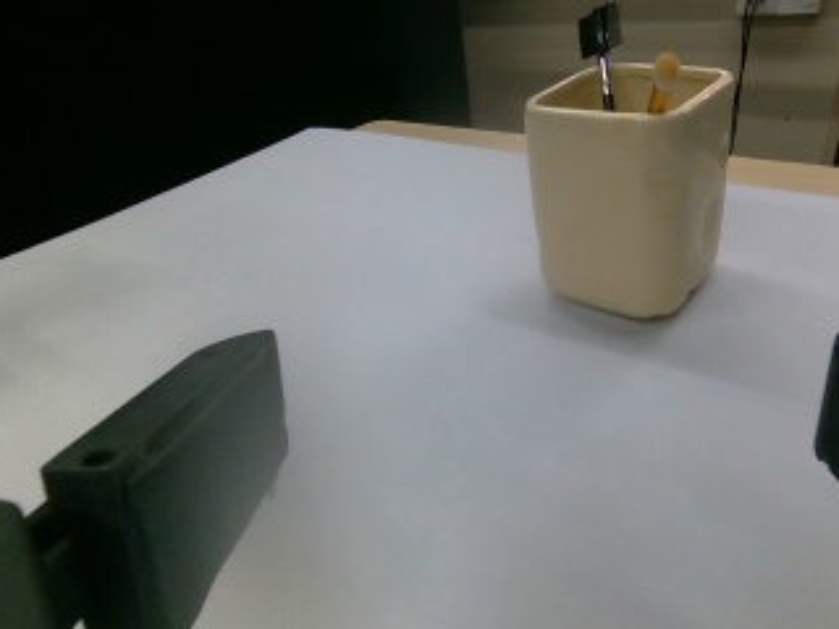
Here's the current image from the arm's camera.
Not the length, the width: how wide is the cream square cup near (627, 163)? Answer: I'd estimate 9.4 centimetres.
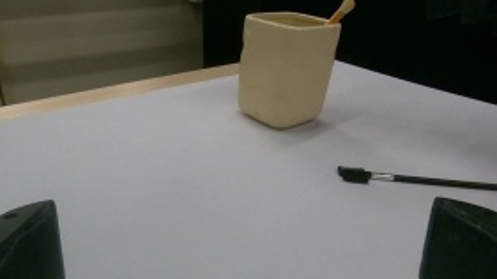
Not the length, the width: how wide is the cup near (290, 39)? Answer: I'd estimate 9.9 centimetres.
